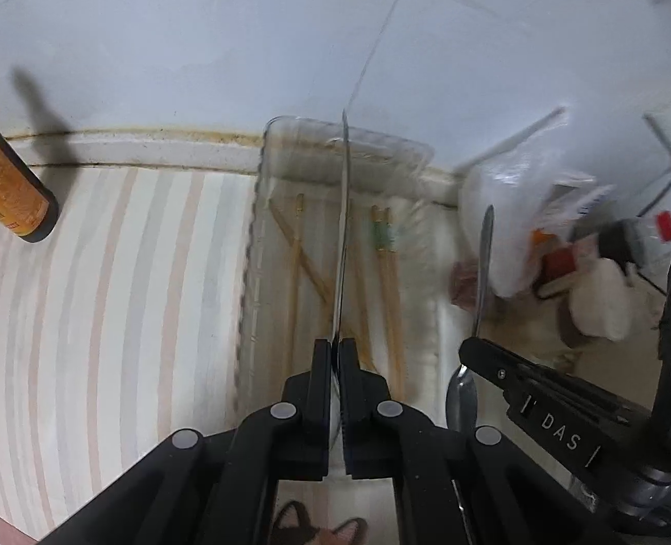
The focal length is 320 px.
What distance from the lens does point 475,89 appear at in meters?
0.205

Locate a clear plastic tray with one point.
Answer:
(272, 132)

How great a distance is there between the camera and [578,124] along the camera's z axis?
211mm

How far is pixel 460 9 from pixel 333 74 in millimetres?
108

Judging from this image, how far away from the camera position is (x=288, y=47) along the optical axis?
181 mm

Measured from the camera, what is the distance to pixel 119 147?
25.7 centimetres

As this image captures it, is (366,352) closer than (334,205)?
Yes

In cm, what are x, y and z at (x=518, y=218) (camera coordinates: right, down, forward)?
(15.3, -4.4, 22.9)

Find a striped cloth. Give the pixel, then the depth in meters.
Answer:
[97,286], 0.246 meters

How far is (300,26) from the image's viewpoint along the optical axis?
16.4 cm

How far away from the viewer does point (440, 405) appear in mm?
303

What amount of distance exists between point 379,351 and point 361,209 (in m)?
0.150

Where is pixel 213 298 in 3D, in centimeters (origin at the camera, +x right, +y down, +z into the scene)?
(-11.2, 2.5, 27.6)

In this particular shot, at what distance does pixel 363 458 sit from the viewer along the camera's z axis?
66mm

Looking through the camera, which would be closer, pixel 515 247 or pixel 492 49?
pixel 492 49

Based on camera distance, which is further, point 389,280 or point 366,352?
point 389,280

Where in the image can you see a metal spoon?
(342, 234)

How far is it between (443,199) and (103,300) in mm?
388

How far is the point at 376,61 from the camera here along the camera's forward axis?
192 millimetres

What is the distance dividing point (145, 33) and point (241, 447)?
0.257 meters
